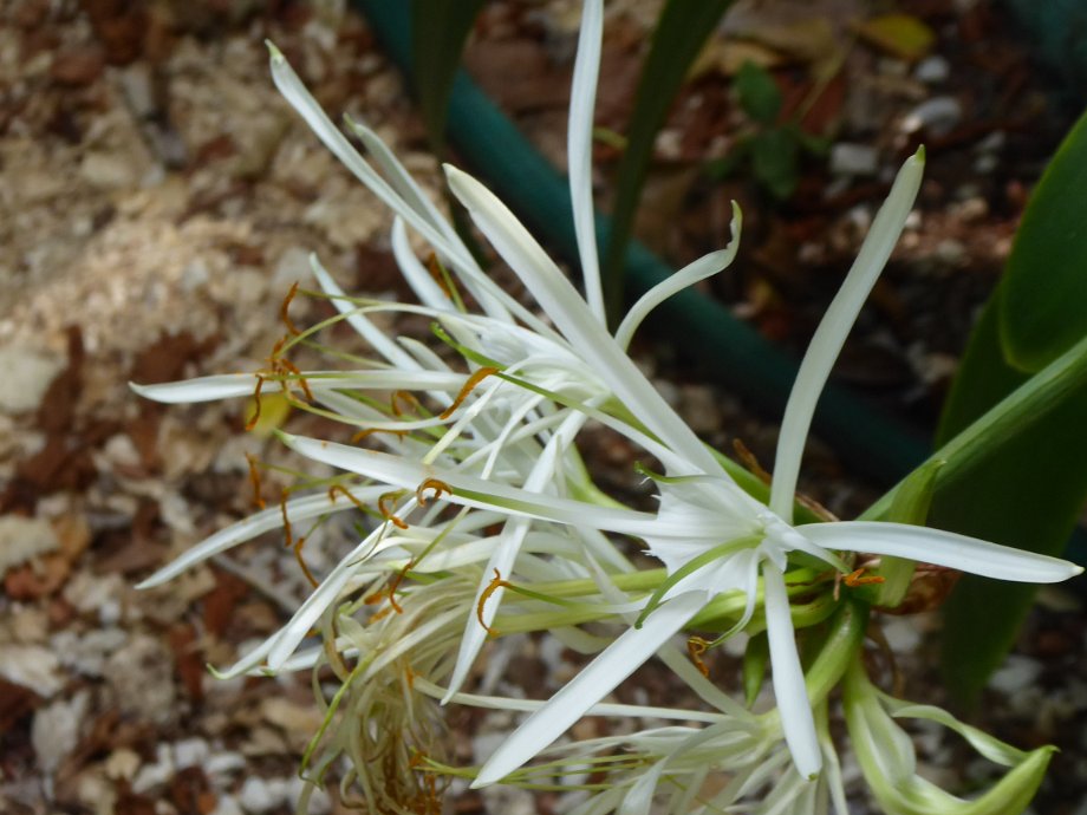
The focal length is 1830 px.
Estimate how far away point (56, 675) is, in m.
0.63
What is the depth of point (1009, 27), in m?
0.72
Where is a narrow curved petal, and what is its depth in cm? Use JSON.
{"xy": [838, 331], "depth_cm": 38.9}
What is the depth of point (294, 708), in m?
0.62
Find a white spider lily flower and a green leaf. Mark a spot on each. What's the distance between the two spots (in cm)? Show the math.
White spider lily flower: pixel (726, 510), depth ~ 40.1 cm
Green leaf: pixel (775, 161), depth ~ 69.8 cm
Difference in the image plane ~ 13.0 cm
Depth difference = 69.8 - 40.1 = 29.7 cm
Distance = sqrt(difference in the image plane**2 + depth difference**2) = sqrt(13.0**2 + 29.7**2) = 32.4 cm
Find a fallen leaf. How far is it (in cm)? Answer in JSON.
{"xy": [898, 36], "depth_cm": 73.6}
